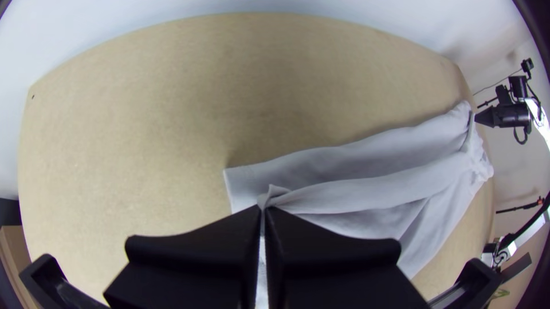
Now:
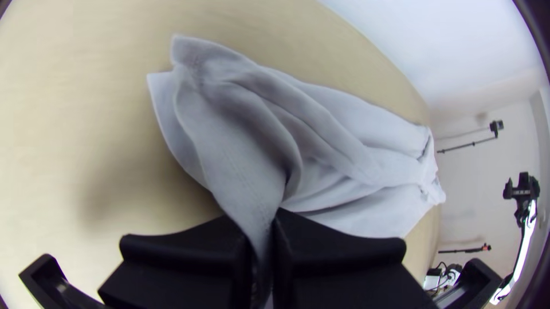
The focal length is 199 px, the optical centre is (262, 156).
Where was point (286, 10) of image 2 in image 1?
[287, 61]
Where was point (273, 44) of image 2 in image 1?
[284, 124]
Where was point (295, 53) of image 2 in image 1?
[309, 121]
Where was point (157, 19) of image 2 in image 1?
[169, 152]
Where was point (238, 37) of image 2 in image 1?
[248, 137]
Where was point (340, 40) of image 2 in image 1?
[353, 62]
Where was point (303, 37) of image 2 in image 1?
[314, 90]
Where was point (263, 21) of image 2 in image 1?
[267, 98]
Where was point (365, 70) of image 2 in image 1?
[387, 82]
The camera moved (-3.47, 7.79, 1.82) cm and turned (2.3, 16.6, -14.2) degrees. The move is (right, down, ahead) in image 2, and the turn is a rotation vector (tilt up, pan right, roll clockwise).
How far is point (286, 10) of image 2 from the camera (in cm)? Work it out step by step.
Same point in image 1: (287, 61)
Lens distortion: too large to triangulate
Estimated depth: about 18.0 cm
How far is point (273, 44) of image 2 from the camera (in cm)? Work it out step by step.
Same point in image 1: (284, 124)
Lens distortion: too large to triangulate
Estimated depth: about 15.6 cm
